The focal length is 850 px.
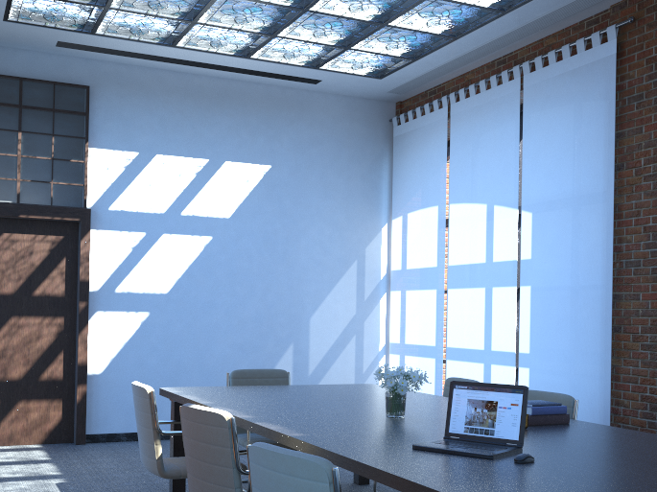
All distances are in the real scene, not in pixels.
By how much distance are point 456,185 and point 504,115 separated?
40.2 inches

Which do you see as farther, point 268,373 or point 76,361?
point 76,361

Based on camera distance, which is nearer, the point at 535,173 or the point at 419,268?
the point at 535,173

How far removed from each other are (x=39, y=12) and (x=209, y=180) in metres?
2.53

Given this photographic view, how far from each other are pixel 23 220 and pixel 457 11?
473 cm

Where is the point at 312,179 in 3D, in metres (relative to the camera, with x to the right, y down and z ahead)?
(-0.19, -0.77, 10.02)

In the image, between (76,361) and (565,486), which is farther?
(76,361)

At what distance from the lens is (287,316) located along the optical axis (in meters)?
9.77

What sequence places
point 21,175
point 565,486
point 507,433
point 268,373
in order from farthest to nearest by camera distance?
1. point 21,175
2. point 268,373
3. point 507,433
4. point 565,486

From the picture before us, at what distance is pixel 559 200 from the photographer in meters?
7.49

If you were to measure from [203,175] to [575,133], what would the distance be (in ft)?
13.5

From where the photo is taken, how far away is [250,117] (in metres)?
9.75

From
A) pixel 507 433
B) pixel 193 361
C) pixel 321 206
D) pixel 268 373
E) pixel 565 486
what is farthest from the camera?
pixel 321 206

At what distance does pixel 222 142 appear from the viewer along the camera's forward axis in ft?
31.5

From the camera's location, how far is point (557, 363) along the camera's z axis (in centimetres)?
736

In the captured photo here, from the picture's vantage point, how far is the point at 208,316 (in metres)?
9.39

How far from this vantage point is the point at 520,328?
7.88 meters

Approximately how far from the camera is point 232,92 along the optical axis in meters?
9.69

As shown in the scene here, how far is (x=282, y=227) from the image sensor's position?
983 cm

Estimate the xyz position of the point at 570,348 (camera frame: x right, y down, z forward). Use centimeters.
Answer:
(208, 88, 723)

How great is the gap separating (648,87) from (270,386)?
149 inches

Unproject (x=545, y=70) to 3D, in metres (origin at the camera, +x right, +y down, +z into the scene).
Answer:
(1.96, -1.58, 7.80)

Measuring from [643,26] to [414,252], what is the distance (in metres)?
3.76
